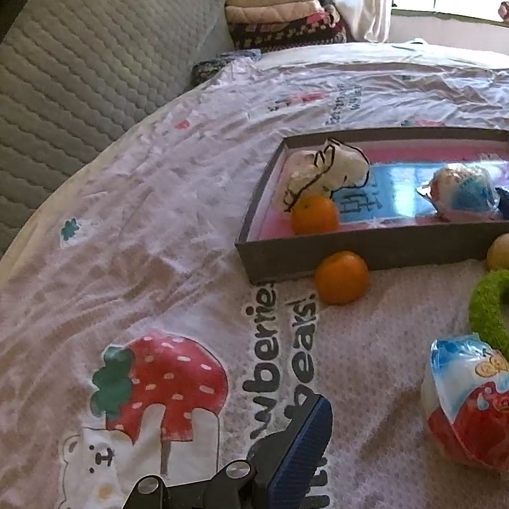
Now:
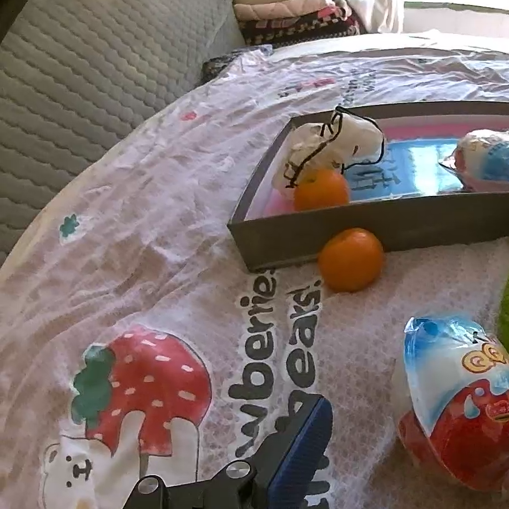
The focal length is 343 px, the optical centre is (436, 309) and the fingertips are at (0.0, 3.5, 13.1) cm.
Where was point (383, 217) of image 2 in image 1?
[368, 242]
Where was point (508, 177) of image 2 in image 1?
[475, 209]
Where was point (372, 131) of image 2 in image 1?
[359, 160]
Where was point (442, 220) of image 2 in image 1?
[417, 246]
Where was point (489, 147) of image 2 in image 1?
[461, 181]
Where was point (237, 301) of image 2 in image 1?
[243, 310]
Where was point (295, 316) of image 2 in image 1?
[296, 324]
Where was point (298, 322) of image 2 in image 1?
[300, 330]
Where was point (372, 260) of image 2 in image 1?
[359, 279]
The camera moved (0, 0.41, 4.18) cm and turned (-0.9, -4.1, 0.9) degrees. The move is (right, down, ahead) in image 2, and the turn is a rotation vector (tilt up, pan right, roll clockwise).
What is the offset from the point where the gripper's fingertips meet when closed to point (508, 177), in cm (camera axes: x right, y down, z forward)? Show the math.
In image 1: (475, 209)
Lens distortion: too large to triangulate
Estimated depth ≈ 21.0 cm
Right of the camera ≈ 4.7 cm
Down from the camera ≈ -8.6 cm
Offset = (right, down, depth) − fingertips = (4.7, -8.6, 21.0) − (0.0, 3.5, 13.1) = (4.7, -12.1, 7.9) cm
Between the fingers? no
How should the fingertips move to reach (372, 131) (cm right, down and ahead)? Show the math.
In image 1: (359, 160)
Lens distortion: too large to triangulate
Estimated depth ≈ 23.1 cm
Right of the camera ≈ -4.9 cm
Down from the camera ≈ -13.4 cm
Offset = (right, down, depth) − fingertips = (-4.9, -13.4, 23.1) − (0.0, 3.5, 13.1) = (-4.9, -16.9, 10.0) cm
Between the fingers? no
